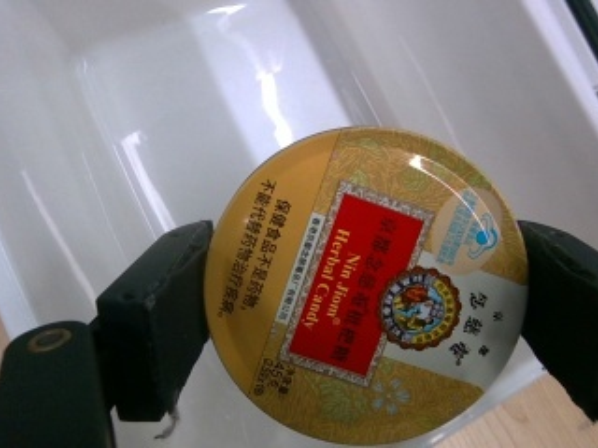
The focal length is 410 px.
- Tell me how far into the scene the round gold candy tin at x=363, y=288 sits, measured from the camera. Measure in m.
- 0.07 m
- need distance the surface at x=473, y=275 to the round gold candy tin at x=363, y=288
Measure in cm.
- 2 cm
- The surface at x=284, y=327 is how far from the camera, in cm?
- 7 cm
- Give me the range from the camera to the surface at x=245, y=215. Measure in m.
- 0.07 m
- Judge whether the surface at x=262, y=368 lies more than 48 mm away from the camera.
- yes
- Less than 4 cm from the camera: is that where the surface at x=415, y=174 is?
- no
